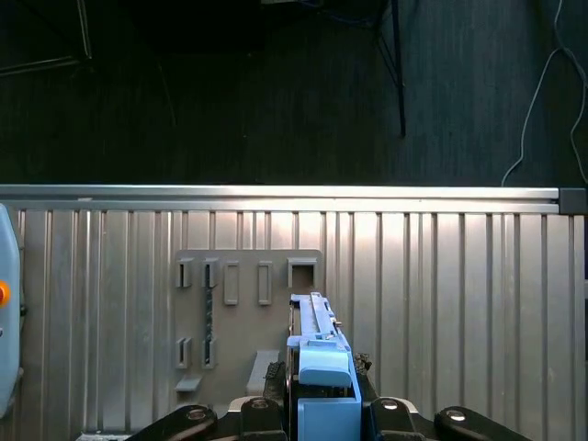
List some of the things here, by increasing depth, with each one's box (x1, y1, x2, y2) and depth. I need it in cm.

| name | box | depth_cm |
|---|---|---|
| gray plastic board | [174, 250, 324, 405] | 50.6 |
| black metal stand | [375, 0, 406, 137] | 131.2 |

